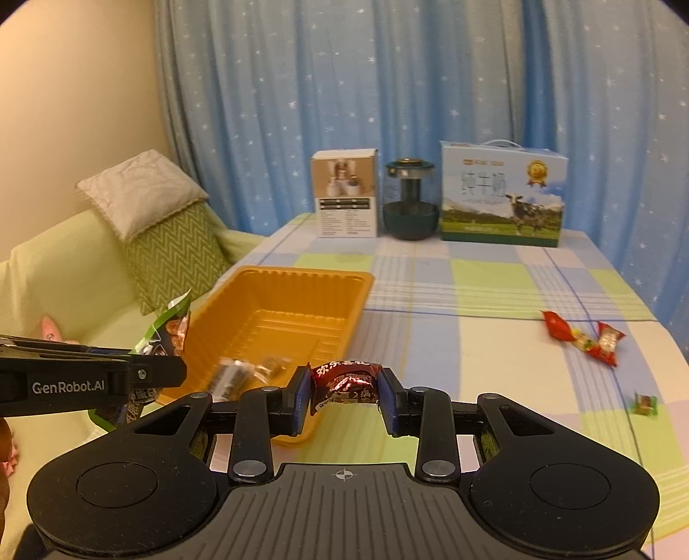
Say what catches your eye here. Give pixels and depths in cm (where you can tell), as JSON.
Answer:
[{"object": "red wrapped snack", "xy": [557, 327], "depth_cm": 36.3}, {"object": "small dark-and-clear snack packet", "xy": [232, 375]}, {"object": "dark red candy", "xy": [346, 381], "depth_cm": 13.6}, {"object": "milk carton box", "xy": [501, 194], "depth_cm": 57.6}, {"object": "white box", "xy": [346, 194], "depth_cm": 66.0}, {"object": "orange plastic tray", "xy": [302, 276], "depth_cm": 46.0}]

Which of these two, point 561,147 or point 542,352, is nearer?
point 542,352

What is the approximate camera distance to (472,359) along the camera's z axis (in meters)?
0.370

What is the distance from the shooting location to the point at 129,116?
1.129 m

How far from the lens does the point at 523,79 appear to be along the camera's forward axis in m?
0.555

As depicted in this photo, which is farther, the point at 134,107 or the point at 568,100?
the point at 134,107

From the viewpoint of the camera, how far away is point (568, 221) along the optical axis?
27.78 inches

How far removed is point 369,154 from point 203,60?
1.104 m

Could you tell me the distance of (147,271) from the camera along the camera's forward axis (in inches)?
42.09

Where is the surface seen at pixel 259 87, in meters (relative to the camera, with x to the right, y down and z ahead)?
(-0.326, -0.832, 1.047)

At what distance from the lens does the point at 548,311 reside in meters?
0.393

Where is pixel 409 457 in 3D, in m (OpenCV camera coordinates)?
(0.063, 0.149, 0.274)

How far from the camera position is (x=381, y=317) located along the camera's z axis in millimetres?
461

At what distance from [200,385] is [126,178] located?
3.651ft

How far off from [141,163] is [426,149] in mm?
1131

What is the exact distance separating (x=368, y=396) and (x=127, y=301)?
136.7cm

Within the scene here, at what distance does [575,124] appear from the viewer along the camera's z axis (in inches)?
22.13

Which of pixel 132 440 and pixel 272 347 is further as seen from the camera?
pixel 272 347
